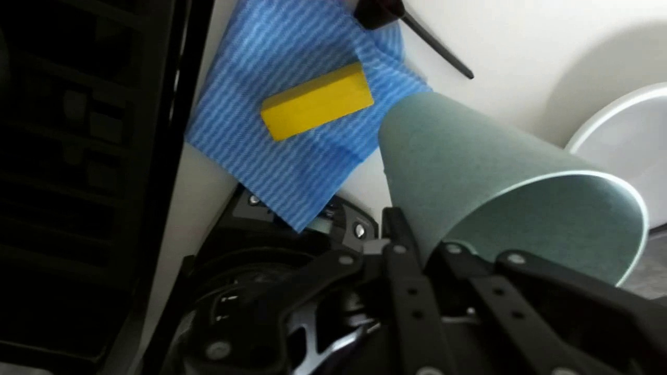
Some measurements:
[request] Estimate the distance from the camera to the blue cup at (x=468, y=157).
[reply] Around 0.145 m.
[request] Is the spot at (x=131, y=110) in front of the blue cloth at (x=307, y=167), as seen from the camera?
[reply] Yes.
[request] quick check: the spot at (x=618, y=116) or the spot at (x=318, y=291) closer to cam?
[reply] The spot at (x=318, y=291) is nearer.
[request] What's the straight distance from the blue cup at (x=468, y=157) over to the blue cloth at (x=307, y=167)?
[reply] I get 0.200 m.
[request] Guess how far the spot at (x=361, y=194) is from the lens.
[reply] Roughly 0.367 m from the viewpoint.
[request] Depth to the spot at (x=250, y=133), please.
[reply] Depth: 0.321 m.
